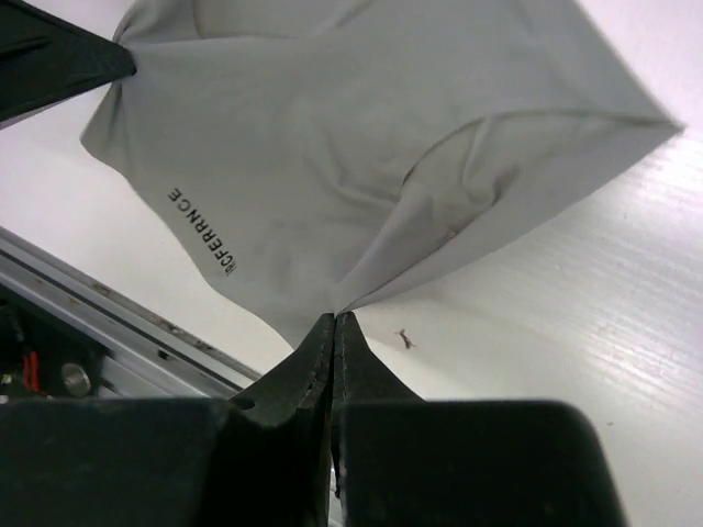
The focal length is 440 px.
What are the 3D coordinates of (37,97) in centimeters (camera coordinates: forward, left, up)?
(19.1, 14.0, 7.5)

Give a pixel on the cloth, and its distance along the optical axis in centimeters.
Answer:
(363, 144), 23.8 centimeters

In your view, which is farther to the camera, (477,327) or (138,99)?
(138,99)

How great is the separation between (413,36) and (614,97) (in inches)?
3.92

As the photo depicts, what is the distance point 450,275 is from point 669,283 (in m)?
0.102

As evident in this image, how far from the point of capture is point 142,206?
0.301 metres

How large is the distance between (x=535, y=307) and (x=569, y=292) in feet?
0.060

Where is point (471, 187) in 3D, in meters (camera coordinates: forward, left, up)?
(0.224, -0.061, 0.041)

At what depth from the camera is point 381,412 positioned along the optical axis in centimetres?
3.4

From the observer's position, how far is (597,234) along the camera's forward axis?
0.686ft

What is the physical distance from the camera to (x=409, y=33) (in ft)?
0.720

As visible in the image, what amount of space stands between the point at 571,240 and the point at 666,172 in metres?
0.049

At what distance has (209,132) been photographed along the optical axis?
0.877 ft

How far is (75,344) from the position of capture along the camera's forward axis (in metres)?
0.343

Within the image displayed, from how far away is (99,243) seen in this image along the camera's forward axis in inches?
12.66

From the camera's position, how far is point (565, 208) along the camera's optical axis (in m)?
0.212

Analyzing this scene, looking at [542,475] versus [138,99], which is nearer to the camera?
[542,475]

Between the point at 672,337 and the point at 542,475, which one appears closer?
the point at 542,475
